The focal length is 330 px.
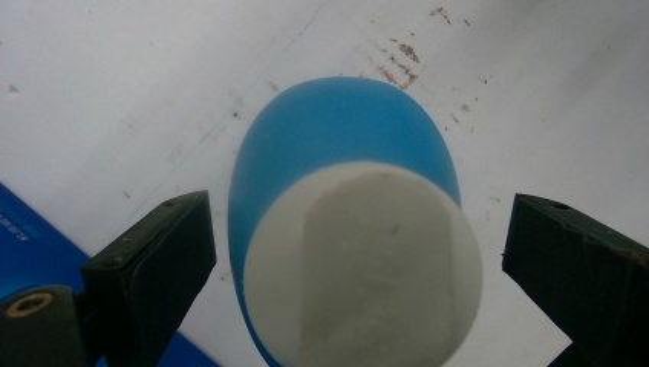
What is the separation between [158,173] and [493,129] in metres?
0.235

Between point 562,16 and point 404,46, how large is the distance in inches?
4.35

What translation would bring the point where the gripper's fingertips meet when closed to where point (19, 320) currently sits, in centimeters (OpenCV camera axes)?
(-6.0, 1.5, -5.8)

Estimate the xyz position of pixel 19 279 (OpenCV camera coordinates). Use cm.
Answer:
(-16.6, 5.2, 18.0)

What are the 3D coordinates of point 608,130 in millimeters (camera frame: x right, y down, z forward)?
(201, -38, 234)

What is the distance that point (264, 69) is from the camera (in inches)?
8.80

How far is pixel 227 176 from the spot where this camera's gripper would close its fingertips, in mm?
140

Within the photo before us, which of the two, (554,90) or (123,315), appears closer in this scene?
(123,315)

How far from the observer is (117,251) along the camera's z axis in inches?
2.64

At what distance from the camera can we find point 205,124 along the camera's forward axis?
0.226 meters

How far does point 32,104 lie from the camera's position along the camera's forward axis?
22.3 cm

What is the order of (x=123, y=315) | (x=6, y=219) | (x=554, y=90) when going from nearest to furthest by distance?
(x=123, y=315) < (x=6, y=219) < (x=554, y=90)

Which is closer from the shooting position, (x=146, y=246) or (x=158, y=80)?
(x=146, y=246)

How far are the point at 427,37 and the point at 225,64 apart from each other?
0.138 m

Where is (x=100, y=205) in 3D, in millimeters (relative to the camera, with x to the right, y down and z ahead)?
(-157, 15, 230)

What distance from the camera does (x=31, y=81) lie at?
0.729 ft

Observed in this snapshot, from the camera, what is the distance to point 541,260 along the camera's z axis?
8.3 centimetres

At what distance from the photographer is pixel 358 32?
22.3 cm

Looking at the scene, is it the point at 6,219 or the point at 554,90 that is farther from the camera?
the point at 554,90

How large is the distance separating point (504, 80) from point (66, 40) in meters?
0.298

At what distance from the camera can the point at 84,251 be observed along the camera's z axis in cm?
23.2

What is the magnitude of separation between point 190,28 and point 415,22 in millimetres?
151

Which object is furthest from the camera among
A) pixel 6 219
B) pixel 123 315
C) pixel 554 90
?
pixel 554 90

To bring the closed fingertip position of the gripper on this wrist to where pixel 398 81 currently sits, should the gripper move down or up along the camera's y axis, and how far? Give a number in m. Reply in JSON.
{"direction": "up", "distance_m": 0.077}

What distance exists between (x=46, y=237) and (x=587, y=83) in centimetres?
38.1

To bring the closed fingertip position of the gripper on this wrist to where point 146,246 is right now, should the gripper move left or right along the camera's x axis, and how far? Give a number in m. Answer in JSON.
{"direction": "left", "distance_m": 0.047}

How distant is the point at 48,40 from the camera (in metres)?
0.220
